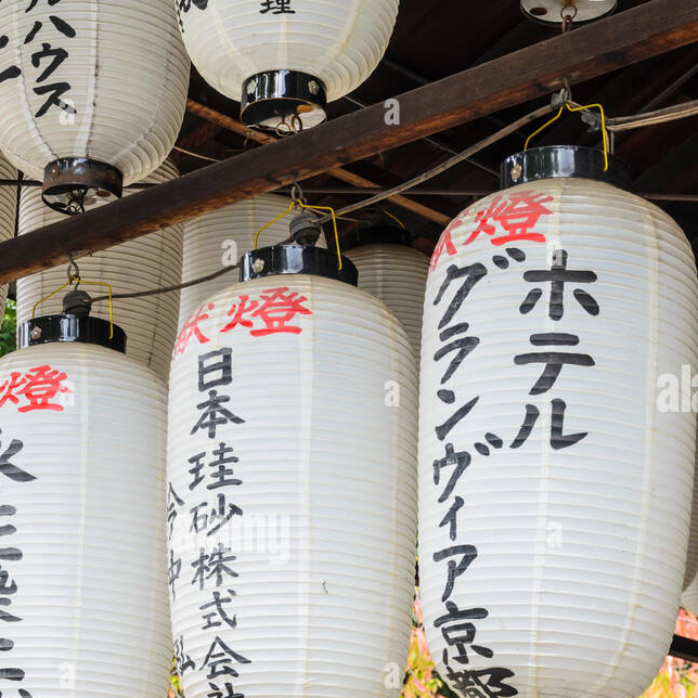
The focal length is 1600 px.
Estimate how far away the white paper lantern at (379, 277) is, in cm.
310.9
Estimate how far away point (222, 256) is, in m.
3.170
